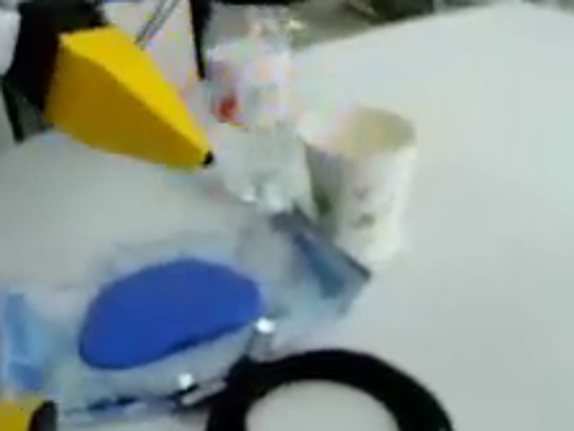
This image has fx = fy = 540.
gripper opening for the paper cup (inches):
2.3
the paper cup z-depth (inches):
13.9
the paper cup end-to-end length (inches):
3.9
